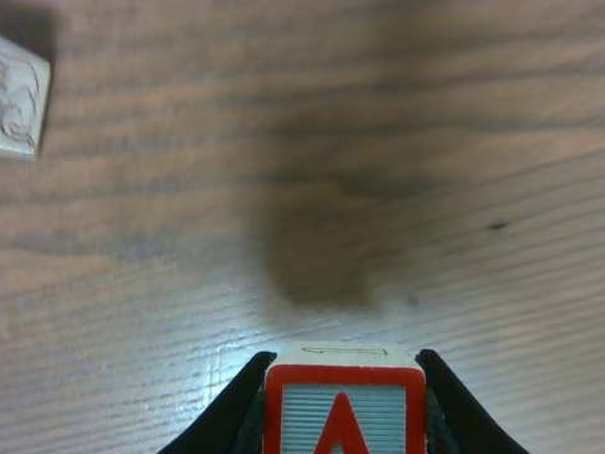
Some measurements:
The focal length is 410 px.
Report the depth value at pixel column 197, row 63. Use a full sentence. Pixel column 197, row 63 sits 13.8 cm from the camera.
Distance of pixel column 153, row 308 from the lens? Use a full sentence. The range from the camera to pixel column 153, row 308 is 14.2 cm.
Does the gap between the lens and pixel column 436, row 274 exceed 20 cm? no
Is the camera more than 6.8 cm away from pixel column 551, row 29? yes
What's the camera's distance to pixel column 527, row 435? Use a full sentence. Along the camera's viewing axis, pixel column 527, row 435 is 13.3 cm out.
